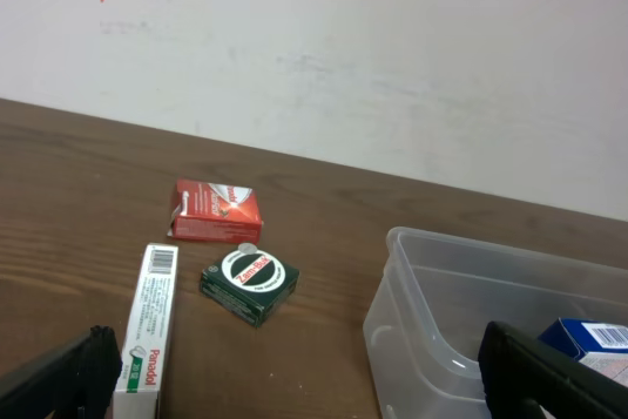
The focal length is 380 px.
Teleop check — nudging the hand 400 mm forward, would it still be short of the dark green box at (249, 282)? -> no
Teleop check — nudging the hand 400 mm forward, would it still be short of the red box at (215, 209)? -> no
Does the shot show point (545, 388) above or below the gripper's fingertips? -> below
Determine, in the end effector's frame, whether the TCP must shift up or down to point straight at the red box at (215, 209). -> down
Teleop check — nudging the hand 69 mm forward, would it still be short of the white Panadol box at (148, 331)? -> yes
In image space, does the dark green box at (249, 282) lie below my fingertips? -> no
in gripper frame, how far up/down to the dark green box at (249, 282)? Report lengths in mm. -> 123 mm down
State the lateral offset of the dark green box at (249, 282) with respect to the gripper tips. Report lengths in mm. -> 34 mm to the left
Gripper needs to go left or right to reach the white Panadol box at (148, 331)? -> left
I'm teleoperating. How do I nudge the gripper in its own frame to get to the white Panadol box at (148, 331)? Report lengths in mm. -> 84 mm to the left, 92 mm down and 100 mm forward
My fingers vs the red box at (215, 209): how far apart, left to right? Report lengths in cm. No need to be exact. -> 8 cm to the left
